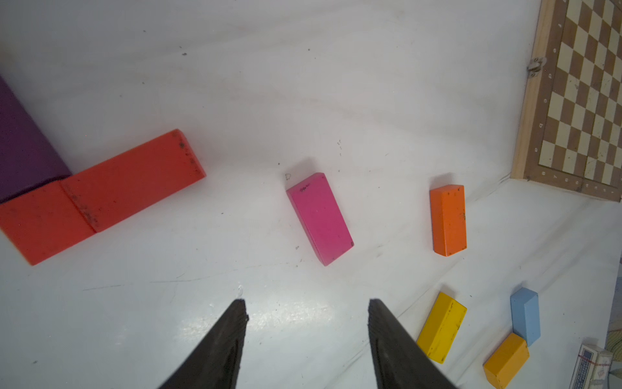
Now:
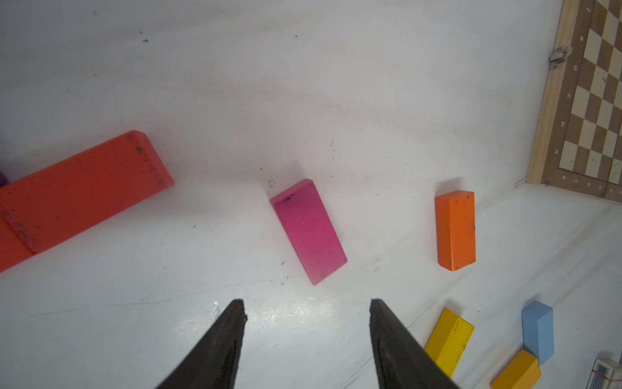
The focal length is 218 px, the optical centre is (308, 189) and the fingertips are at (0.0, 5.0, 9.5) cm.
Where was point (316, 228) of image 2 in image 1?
[327, 216]
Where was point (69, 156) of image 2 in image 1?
[126, 150]
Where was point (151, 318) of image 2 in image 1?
[184, 295]
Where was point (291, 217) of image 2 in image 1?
[305, 206]
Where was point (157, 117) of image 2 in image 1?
[193, 118]
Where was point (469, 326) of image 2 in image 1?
[462, 308]
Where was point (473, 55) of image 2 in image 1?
[460, 65]
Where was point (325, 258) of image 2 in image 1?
[334, 243]
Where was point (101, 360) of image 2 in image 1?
[140, 333]
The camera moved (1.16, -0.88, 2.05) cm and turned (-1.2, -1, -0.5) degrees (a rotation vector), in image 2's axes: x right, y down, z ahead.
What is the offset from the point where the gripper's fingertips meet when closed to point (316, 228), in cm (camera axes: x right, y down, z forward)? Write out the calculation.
Same point in image 1: (327, 216)
Lens distortion: small
Corrected for the turn = (327, 216) rotated by (1.2, 1, 0.5) degrees = (331, 212)
Disparity in y = 212 − 228 = -16 px
Pixels from centre = 212 − 189 = 23 px
Depth = (focal length × move down − pixels from centre × move ahead) ÷ disparity = (218 × (-0.88) − 23 × 2.05) ÷ (-16) = (-191.84 − 47.15) ÷ (-16) = -238.99 ÷ (-16) = 14.9 cm
Right of the camera ≈ 0.6 cm
Down from the camera ≈ 2.5 cm
Offset = (right, down, depth) − fingertips = (0.6, 2.5, 14.9) − (0.0, 5.0, 9.5) = (0.6, -2.5, 5.4) cm
Between the fingers? no
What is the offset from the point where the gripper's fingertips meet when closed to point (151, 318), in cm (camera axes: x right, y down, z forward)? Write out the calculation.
Same point in image 1: (184, 295)
Lens distortion: small
Corrected for the turn = (184, 295) rotated by (1.2, 1, 0.5) degrees = (189, 287)
Disparity in x = 189 − 151 = 38 px
Pixels from centre = 189 − 308 = -119 px
Depth = (focal length × move right − pixels from centre × move ahead) ÷ disparity = (218 × 1.16 − (-119) × 2.05) ÷ 38 = (252.88 − (-243.95)) ÷ 38 = 496.83 ÷ 38 = 13.1 cm
Right of the camera ≈ -9.4 cm
Down from the camera ≈ 7.3 cm
Offset = (right, down, depth) − fingertips = (-9.4, 7.3, 13.1) − (0.0, 5.0, 9.5) = (-9.4, 2.3, 3.6) cm
Between the fingers? no
